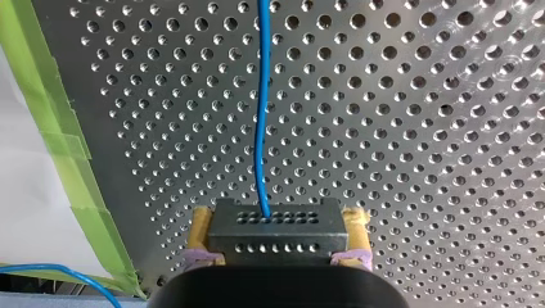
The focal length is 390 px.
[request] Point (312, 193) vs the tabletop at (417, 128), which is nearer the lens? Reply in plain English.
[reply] When point (312, 193) and the tabletop at (417, 128) are compared by distance to the camera, the closer is the tabletop at (417, 128).
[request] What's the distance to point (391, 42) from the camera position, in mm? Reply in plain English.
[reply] From the lens, point (391, 42) is about 240 mm away.
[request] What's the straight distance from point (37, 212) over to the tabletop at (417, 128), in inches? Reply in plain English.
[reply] distance from point (37, 212) to the tabletop at (417, 128) is roughly 15.4 in
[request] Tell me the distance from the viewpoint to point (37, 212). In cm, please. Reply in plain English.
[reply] From the viewpoint of this photo, point (37, 212) is 42.0 cm away.
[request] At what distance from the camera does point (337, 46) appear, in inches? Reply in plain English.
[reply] Looking through the camera, point (337, 46) is about 9.7 in away.
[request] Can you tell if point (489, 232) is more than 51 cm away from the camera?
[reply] No
